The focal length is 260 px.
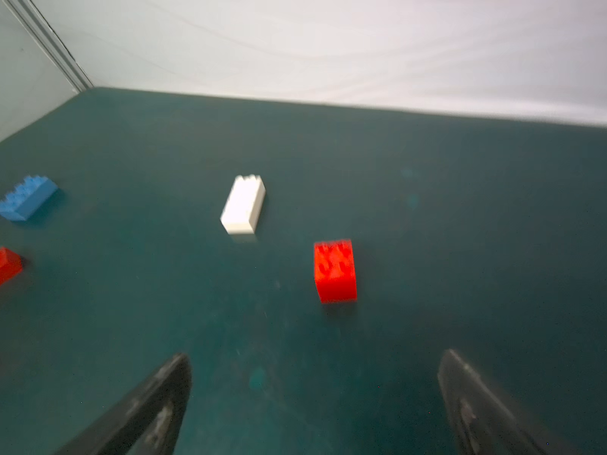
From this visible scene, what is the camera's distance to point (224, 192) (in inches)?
13.88

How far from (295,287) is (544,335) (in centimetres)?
20.1

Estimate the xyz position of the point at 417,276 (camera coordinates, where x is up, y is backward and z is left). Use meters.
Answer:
(-0.042, -0.237, -0.107)

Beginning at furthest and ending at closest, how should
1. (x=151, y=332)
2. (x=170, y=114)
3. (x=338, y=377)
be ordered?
(x=170, y=114) > (x=151, y=332) > (x=338, y=377)

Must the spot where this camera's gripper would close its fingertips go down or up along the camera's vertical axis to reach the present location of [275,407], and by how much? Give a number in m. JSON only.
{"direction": "down", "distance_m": 0.076}

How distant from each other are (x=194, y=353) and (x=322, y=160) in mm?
267

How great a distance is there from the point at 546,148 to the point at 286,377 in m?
0.390

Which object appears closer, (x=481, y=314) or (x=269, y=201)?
(x=481, y=314)

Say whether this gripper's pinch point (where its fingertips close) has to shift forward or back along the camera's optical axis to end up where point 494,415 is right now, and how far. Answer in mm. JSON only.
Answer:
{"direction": "back", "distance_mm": 24}

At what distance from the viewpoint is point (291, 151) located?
390 mm

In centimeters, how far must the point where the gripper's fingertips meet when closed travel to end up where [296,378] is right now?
12.2

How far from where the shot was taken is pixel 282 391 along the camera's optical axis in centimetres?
19.8

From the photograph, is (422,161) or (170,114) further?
(170,114)

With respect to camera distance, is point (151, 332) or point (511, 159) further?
point (511, 159)

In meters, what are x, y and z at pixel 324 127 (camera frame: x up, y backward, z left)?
(0.153, -0.416, -0.034)

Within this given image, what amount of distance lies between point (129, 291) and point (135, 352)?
68 mm

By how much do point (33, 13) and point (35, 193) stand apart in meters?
0.485

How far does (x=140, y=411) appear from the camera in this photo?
2.87 inches

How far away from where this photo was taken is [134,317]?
0.837 feet

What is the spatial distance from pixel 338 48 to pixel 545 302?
0.397 meters

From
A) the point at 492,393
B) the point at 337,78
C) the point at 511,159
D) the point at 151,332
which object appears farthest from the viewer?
the point at 337,78

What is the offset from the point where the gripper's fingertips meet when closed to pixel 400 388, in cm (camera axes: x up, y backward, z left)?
(-6.1, -9.2, -7.0)

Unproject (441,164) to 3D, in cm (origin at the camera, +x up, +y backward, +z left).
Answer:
(7.5, -32.3, -17.6)

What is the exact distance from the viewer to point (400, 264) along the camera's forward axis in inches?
9.75

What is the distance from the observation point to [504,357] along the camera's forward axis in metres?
0.189

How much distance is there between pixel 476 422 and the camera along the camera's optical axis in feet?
0.262

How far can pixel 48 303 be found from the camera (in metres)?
0.280
